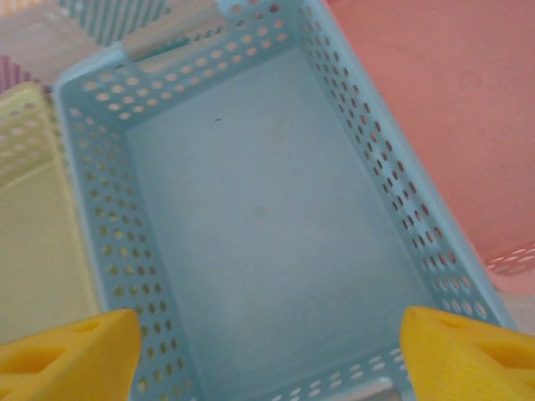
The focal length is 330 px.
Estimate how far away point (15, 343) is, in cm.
7.1
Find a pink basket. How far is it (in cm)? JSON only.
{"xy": [450, 64], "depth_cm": 28.5}
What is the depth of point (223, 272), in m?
0.28
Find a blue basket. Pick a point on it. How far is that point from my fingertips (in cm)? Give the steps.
Where the fingertips would meet: pixel (268, 325), depth ≈ 9.3 cm
Blue basket: pixel (270, 223), depth ≈ 27.8 cm
Ahead = object depth - fingertip depth = 27.8 - 9.3 = 18.5 cm
Right of the fingertips ≈ 0.4 cm
Down from the fingertips ≈ -1.7 cm
Distance = sqrt(ahead^2 + right^2 + down^2) = sqrt(18.5^2 + 0.4^2 + (-1.7)^2) = 18.6 cm
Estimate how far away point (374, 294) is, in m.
0.25
